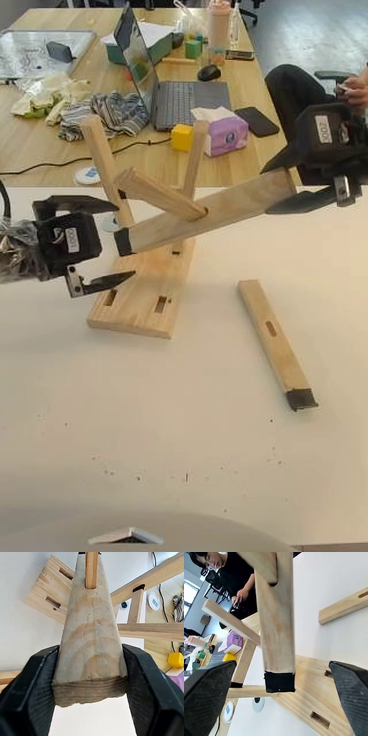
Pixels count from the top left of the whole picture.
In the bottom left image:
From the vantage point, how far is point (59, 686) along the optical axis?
0.073m

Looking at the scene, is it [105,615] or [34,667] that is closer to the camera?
[34,667]

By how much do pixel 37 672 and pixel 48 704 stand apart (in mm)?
19

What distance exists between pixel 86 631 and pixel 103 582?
0.067m

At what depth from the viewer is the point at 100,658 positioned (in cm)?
8.1

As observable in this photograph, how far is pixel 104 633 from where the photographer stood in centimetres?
9.5

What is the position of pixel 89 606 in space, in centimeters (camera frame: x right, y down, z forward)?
(-0.2, -3.1, 11.3)

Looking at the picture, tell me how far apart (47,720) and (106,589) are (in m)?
0.114

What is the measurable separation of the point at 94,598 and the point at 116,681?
0.075 m

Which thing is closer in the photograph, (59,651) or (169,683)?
(169,683)

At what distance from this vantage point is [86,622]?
0.102 meters

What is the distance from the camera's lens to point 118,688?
0.077 meters

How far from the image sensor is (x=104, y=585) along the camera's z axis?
133mm

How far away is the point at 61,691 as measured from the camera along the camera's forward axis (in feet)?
0.242

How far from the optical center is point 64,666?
0.256 ft

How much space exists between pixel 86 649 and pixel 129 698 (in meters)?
0.037

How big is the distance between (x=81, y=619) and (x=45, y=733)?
0.074 meters

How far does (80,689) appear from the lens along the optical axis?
0.074 meters

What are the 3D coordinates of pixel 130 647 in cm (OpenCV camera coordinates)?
(2.5, 0.2, 8.7)

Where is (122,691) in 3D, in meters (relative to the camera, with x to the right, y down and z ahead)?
(0.017, 0.027, 0.079)
